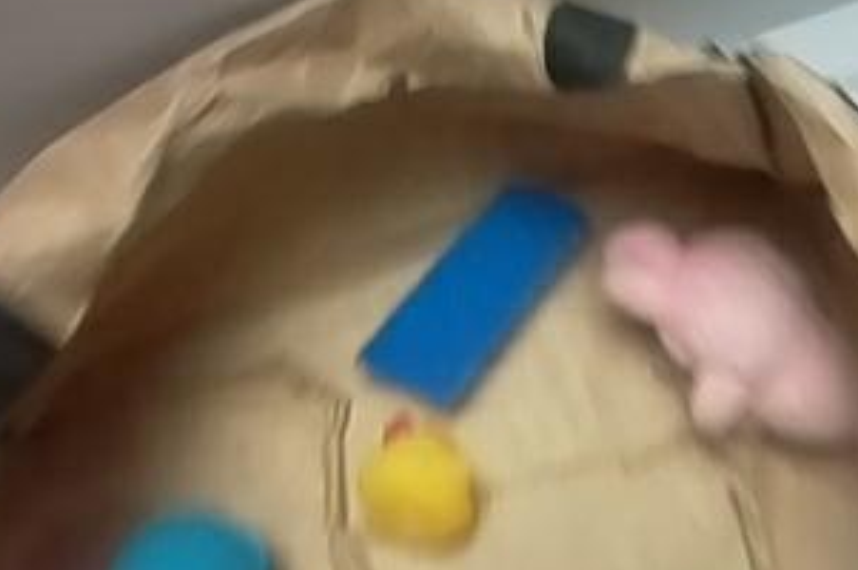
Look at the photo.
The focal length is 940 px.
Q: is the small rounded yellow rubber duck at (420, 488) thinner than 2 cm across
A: no
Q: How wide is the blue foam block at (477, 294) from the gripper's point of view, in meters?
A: 0.028
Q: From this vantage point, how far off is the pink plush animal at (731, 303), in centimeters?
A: 23.7
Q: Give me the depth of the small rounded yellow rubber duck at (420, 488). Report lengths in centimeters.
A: 24.9
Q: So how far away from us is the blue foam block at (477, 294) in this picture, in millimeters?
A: 265
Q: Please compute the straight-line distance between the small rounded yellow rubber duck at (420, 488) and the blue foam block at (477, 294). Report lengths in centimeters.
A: 5.6
